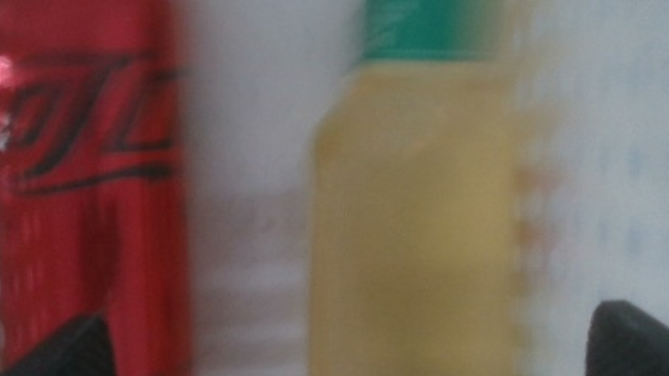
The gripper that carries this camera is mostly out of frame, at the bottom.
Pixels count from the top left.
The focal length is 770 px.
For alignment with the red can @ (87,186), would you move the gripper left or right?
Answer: Left
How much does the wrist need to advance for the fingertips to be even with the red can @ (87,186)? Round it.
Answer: 4 in
